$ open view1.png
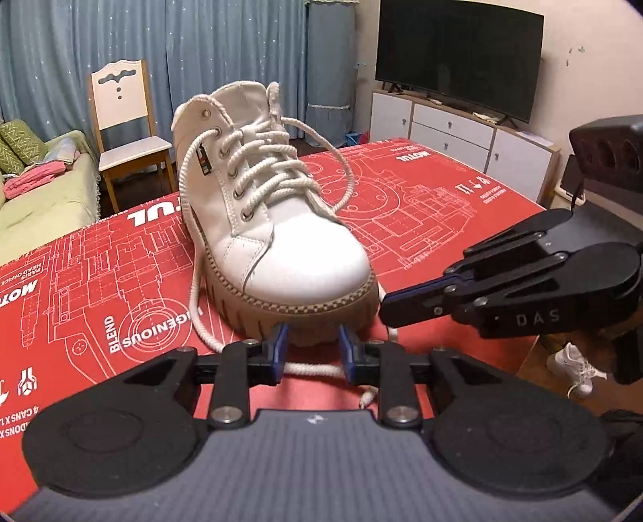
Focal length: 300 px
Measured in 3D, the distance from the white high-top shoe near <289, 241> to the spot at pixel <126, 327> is 144mm.
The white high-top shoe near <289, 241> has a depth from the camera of 184mm.
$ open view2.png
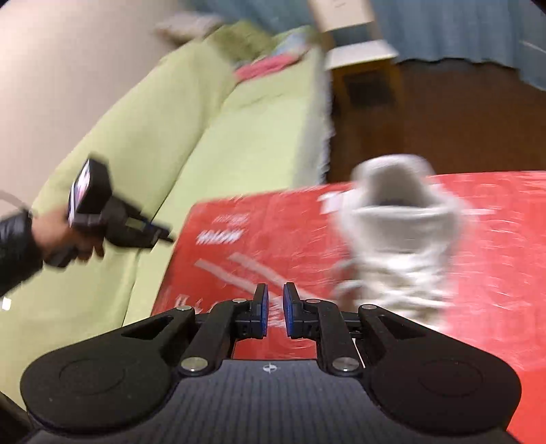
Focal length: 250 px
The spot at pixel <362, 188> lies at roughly 209mm from the camera.
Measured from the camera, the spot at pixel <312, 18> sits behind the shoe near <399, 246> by 1361mm.
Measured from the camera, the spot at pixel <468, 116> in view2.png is 1109mm away.
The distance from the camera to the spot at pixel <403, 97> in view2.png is 1429mm.
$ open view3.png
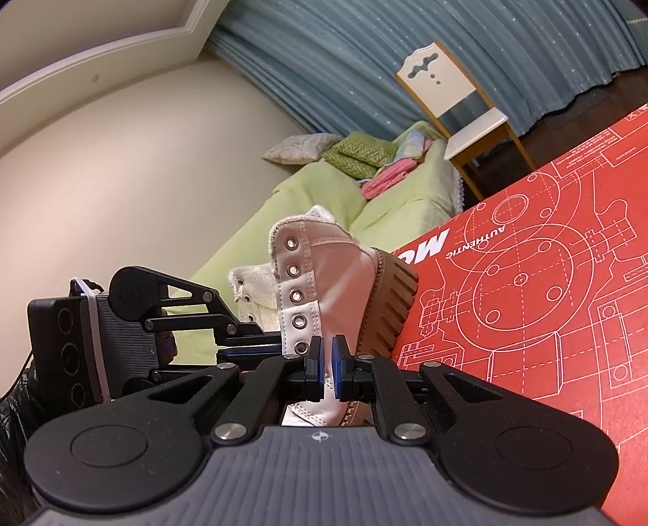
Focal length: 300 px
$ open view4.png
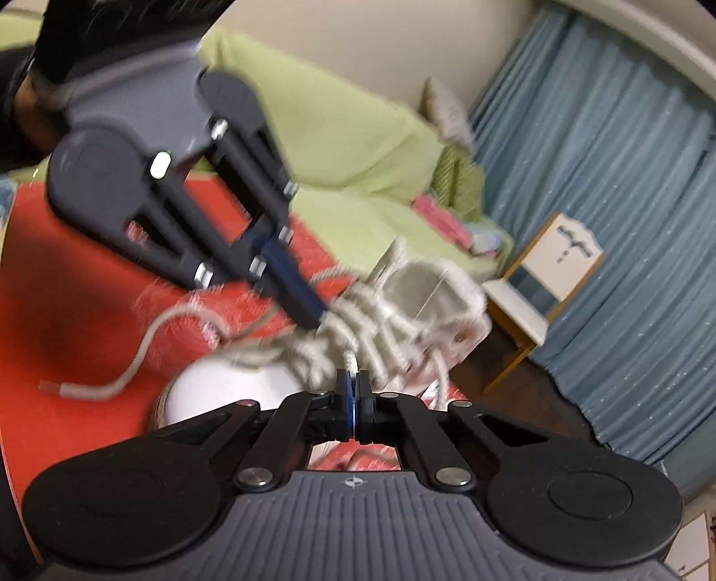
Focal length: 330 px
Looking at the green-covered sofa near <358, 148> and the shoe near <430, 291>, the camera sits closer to the shoe.
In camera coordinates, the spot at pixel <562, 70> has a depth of 1604mm.
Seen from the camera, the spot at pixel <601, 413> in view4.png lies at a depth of 1850mm.
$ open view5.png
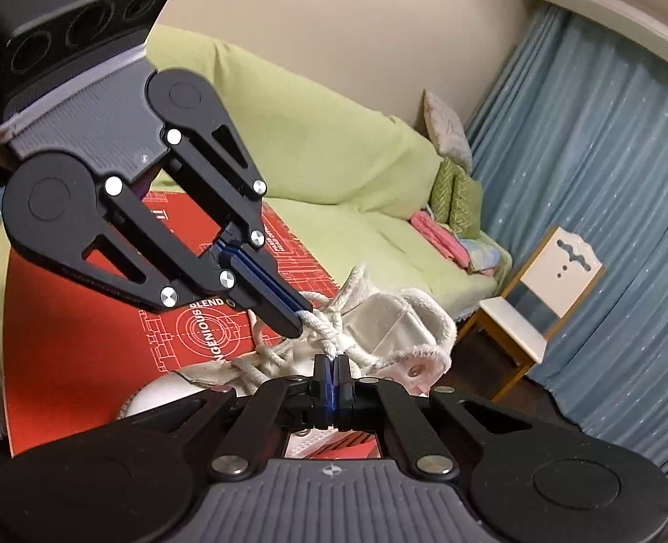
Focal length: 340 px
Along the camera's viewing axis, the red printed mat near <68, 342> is 202mm out.
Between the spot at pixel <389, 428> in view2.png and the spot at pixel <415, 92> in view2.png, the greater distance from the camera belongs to the spot at pixel <415, 92> in view2.png.
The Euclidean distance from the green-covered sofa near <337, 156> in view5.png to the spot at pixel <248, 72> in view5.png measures 554mm.
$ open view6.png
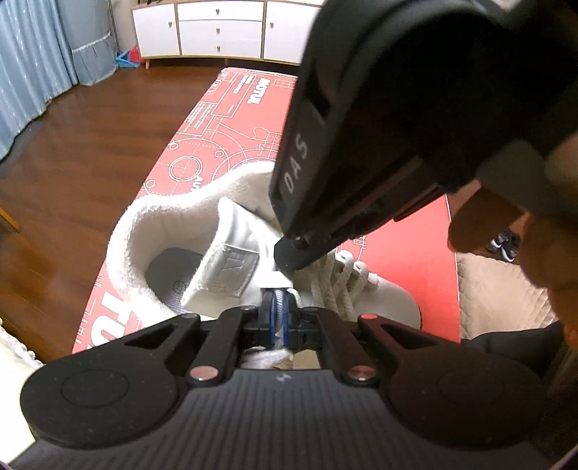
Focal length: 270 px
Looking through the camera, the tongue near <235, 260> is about 135mm away.
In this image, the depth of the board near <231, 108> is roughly 374mm.
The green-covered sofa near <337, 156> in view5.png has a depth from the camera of 1382mm.
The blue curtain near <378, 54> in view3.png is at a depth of 1787mm.
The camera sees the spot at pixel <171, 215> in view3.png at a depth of 1546mm.
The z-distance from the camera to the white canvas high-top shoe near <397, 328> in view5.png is 173mm.
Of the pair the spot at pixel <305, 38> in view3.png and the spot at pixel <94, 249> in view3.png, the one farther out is the spot at pixel <305, 38> in view3.png.
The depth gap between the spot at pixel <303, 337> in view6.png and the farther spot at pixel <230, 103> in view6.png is 282mm.
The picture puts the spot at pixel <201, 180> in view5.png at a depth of 135mm.
